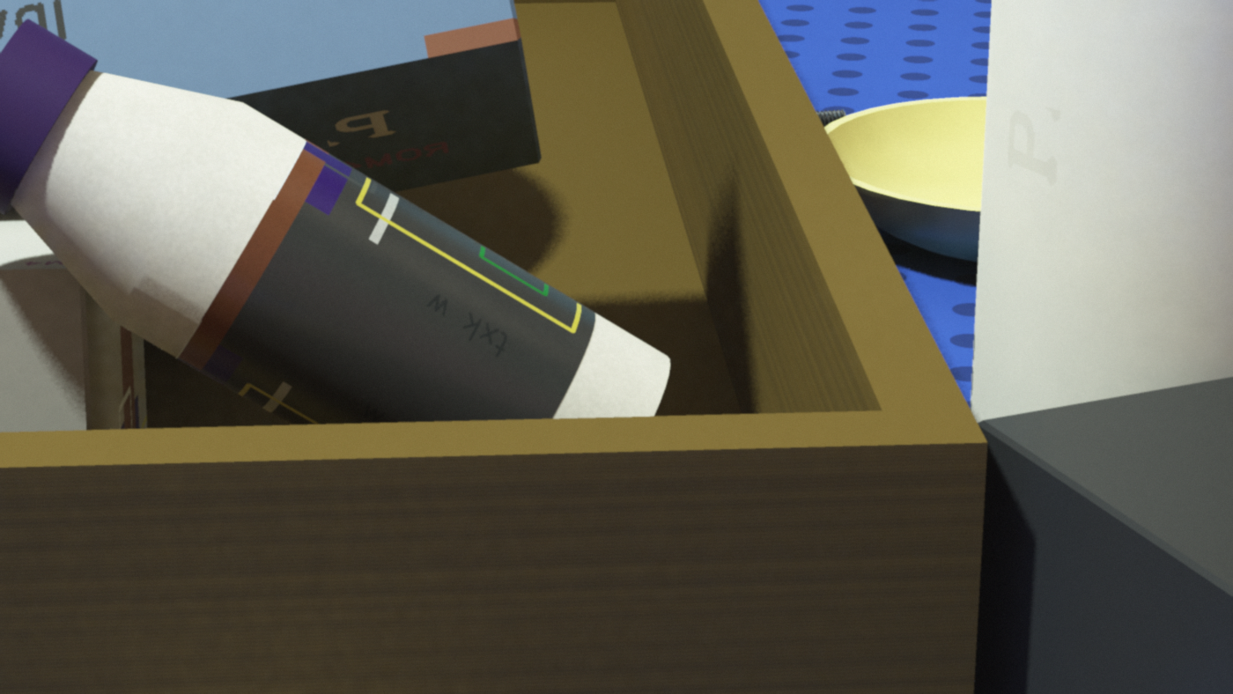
1. Tell me how far into the scene the spot at (x=1180, y=603) sits, measured from the camera.
A) 38.2 cm
B) 18.1 cm
C) 26.3 cm
D) 12.5 cm
A
2. I'd like to know the distance between the bottle @ (x=290, y=261) and the spot at (x=344, y=250). Measure in centimetres.
0.9 cm.
3. what depth is the bottle @ (x=290, y=261) at
A) 19.9 cm
B) 43.6 cm
B
4. Can you tell how far the spot at (x=344, y=250) is from the camera?
A) 43.9 cm
B) 21.9 cm
A
5. Range to the spot at (x=1018, y=572)?
A) 42.2 cm
B) 21.2 cm
A
6. From the camera, how far is the spot at (x=224, y=188)?
A) 43.5 cm
B) 27.1 cm
A
